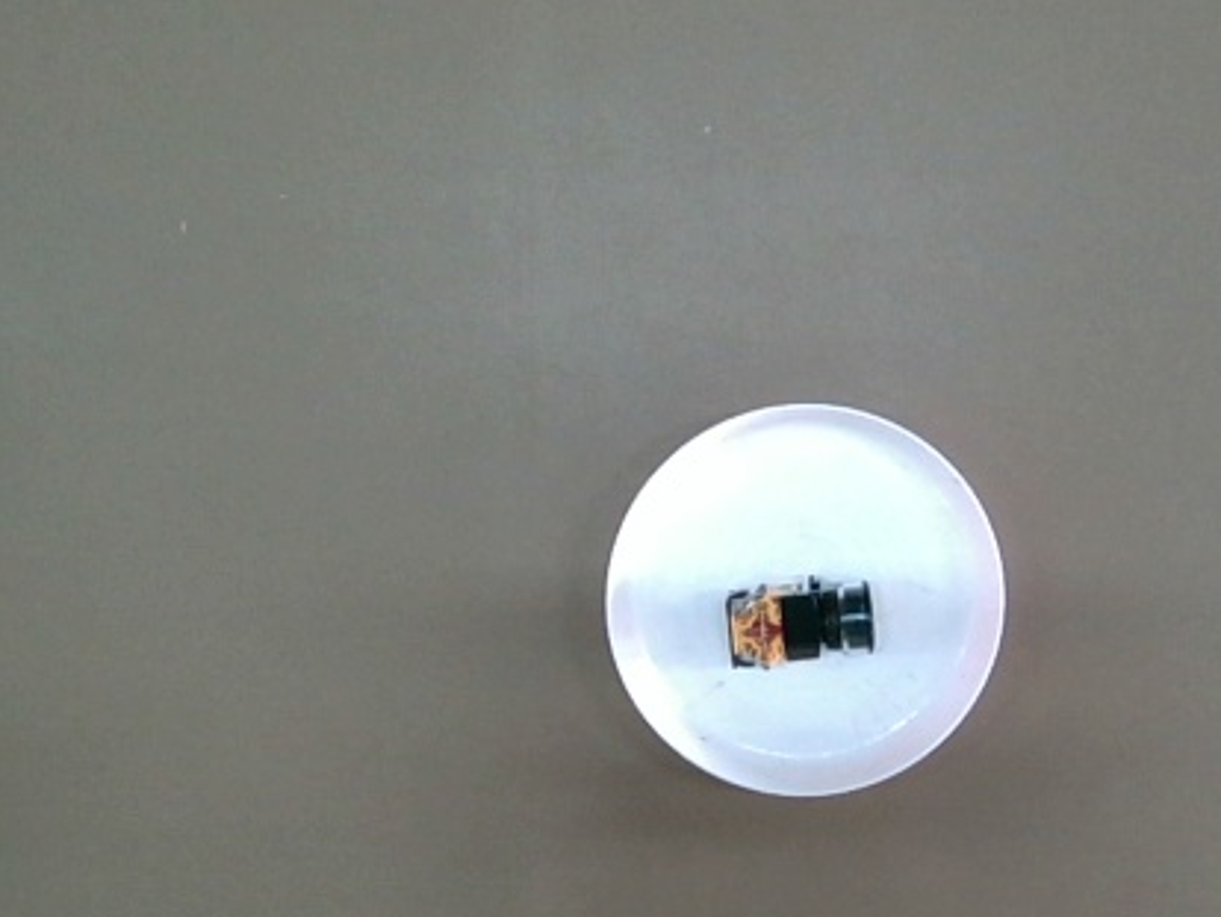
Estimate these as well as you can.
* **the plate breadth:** 18 cm
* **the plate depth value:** 53 cm
